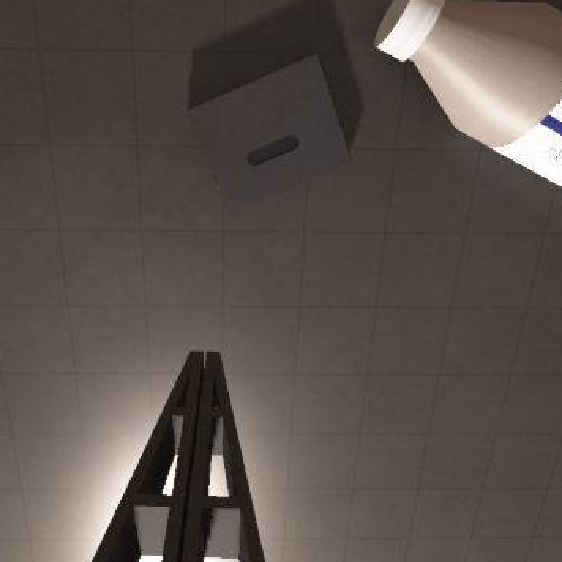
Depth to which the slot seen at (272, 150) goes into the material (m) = 0.005 metres
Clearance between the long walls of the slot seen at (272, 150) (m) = 0.007 metres
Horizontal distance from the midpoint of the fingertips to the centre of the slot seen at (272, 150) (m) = 0.053 metres
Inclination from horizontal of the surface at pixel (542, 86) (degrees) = 8 degrees
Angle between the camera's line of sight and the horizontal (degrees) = 69 degrees
